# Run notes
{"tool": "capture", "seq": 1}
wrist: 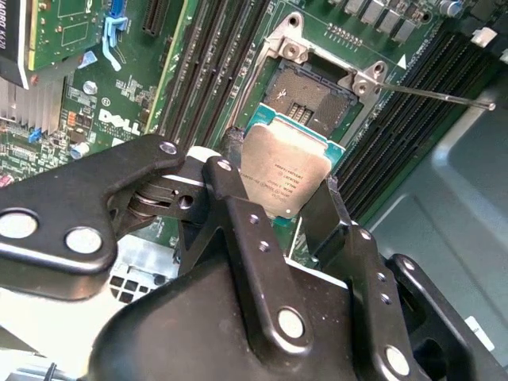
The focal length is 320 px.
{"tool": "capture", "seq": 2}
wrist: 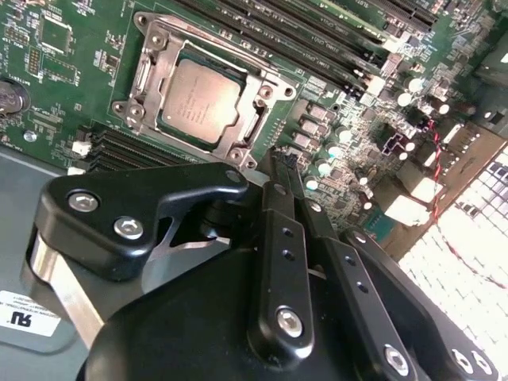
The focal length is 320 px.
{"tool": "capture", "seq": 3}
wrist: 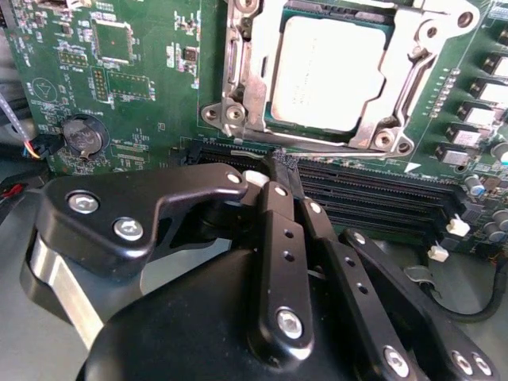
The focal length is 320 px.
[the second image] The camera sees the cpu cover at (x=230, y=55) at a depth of 18 centimetres.
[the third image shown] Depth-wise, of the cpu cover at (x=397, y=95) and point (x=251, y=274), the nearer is point (x=251, y=274).
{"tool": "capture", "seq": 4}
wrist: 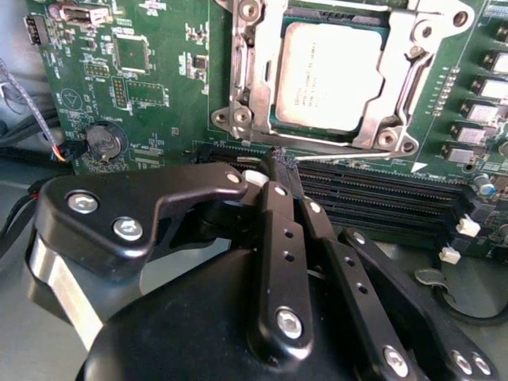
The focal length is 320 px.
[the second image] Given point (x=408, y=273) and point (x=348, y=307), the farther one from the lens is point (x=408, y=273).
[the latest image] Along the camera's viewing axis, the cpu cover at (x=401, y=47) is 12 centimetres out.
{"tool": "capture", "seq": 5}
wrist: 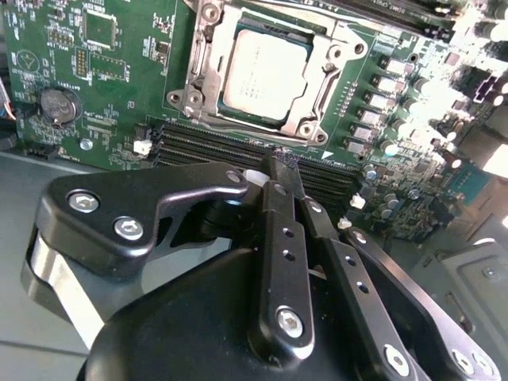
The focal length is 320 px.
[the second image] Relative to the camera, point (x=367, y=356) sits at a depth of 7 centimetres.
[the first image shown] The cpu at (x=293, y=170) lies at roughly 14 centimetres from the camera.
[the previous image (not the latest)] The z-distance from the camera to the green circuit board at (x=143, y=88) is 16 centimetres.
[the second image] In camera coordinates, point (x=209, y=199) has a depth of 10 centimetres.
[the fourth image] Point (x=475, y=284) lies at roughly 17 centimetres from the camera.
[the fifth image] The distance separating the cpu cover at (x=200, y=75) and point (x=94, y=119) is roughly 8 centimetres.
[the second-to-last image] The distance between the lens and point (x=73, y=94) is 17 centimetres.
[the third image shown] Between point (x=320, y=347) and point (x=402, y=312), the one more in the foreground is point (x=320, y=347).
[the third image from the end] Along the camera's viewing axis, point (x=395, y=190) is 16 centimetres out.
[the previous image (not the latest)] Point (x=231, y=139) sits 17 centimetres from the camera.
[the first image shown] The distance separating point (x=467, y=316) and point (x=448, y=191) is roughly 7 centimetres.
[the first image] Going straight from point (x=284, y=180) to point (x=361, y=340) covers 9 centimetres.
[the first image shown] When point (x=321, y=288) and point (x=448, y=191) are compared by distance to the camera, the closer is point (x=321, y=288).
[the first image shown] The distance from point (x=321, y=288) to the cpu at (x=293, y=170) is 7 centimetres.
